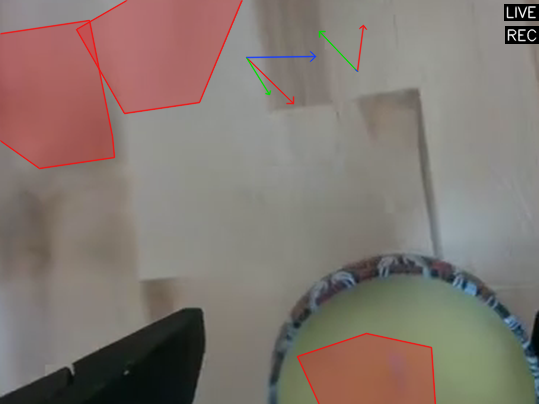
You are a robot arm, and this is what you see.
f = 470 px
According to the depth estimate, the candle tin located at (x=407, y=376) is 10.3 cm from the camera.
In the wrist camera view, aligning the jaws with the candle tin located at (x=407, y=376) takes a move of 0.7 cm right and 0.7 cm down.
